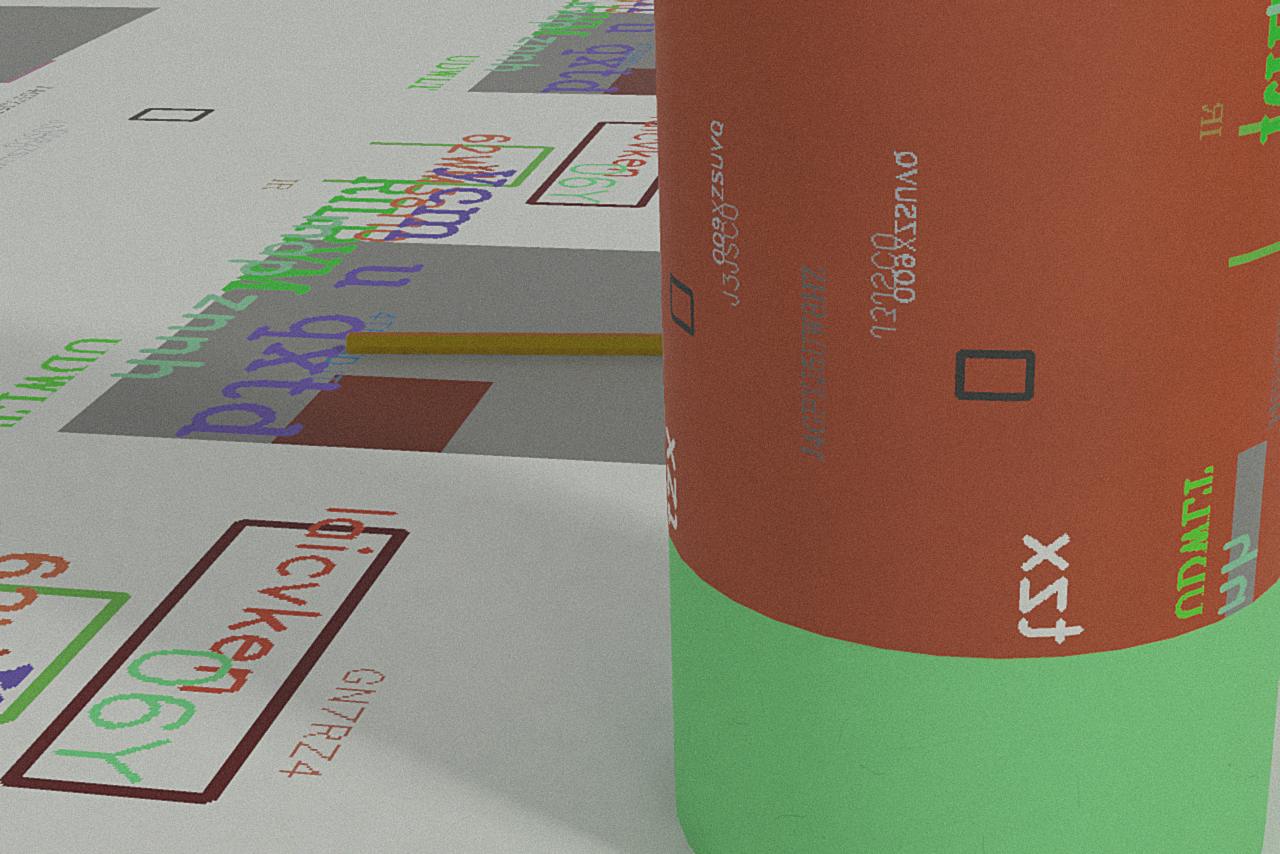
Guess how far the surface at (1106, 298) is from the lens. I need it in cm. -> 21.6 cm
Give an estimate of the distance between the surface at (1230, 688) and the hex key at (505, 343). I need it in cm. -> 22.4 cm
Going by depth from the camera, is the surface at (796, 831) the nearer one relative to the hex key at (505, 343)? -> Yes
